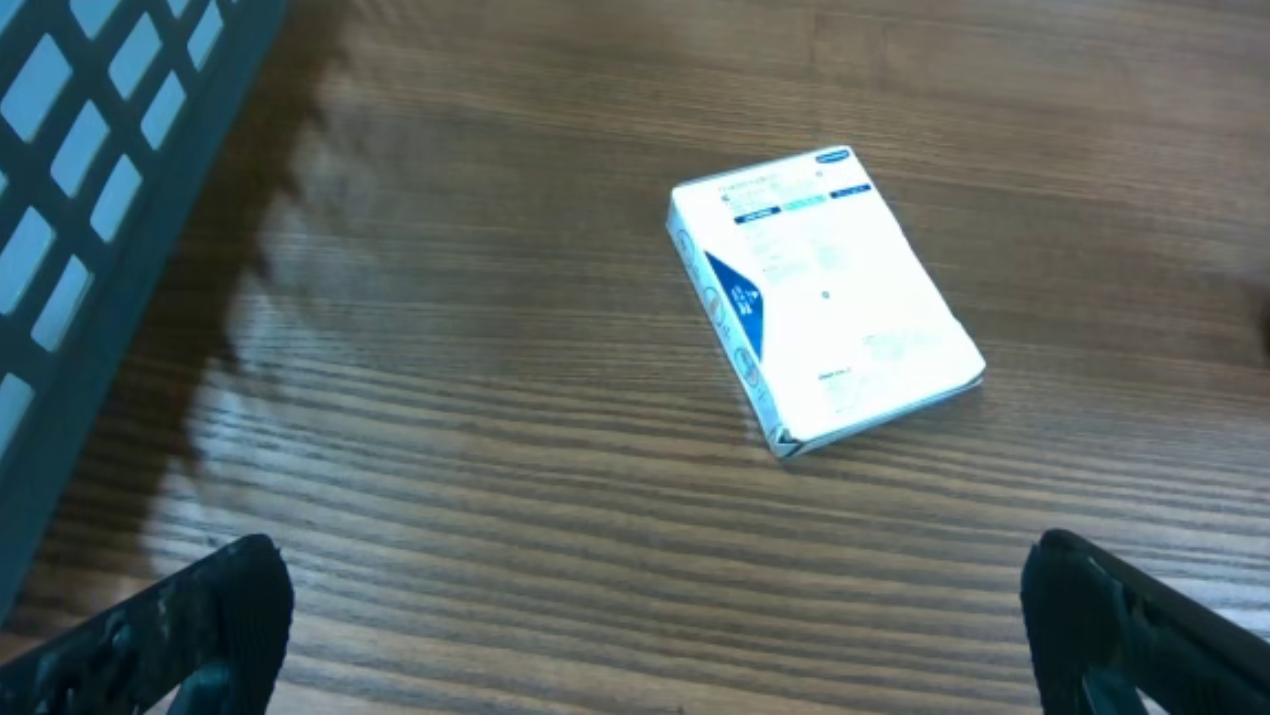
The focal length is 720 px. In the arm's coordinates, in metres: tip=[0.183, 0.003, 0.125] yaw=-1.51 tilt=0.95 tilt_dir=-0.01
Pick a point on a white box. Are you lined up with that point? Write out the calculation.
White box: pixel (847, 343)
Where the gripper would land if lowered vertically: (610, 646)
Gap right in the image ≈ 0.077 m
Gap up in the image ≈ 0.096 m
Image right, in the arm's axes = (cos(yaw), sin(yaw)) = (cos(-1.51), sin(-1.51)) = (0.061, -0.998)
Image up, in the arm's axes = (-sin(yaw), cos(yaw)) = (0.998, 0.061)
Move = gap right × image right + gap up × image up = 0.077 × (0.061, -0.998) + 0.096 × (0.998, 0.061) = (0.101, -0.071) m
Goal = tip + move = (0.183, 0.003) + (0.101, -0.071) = (0.284, -0.068) m
Distance to move = √(0.101² + (-0.071)²) = 0.123 m
Lined up (within 0.02 m)? 0.123 ≥ 0.02, so no
